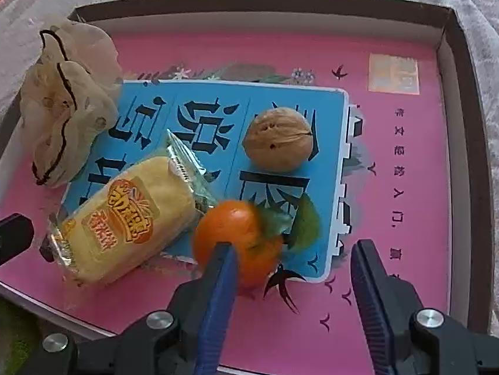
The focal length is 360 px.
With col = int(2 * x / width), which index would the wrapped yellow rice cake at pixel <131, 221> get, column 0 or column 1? Column 0.
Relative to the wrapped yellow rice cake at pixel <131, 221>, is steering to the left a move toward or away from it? Toward.
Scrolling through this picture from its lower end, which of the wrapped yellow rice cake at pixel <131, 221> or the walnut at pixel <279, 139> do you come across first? The wrapped yellow rice cake.
